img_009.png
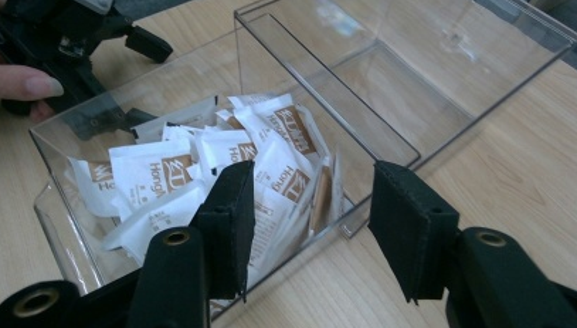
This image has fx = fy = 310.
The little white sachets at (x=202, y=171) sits 19.8 cm from the camera.
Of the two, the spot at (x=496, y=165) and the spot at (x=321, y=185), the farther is the spot at (x=496, y=165).
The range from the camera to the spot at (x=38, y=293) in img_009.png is 5.6 cm.
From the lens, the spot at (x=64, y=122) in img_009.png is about 18.1 cm away.
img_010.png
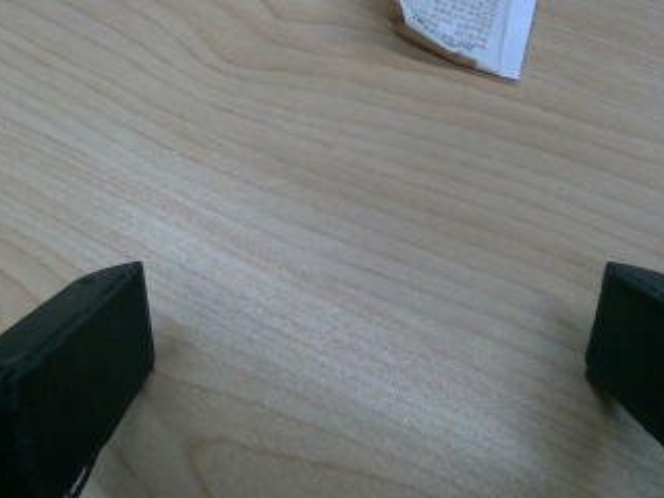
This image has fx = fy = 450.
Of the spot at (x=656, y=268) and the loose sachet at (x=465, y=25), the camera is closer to the spot at (x=656, y=268).
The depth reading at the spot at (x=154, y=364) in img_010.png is 9.6 cm.
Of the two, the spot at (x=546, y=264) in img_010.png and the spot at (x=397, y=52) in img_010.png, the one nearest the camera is the spot at (x=546, y=264) in img_010.png.
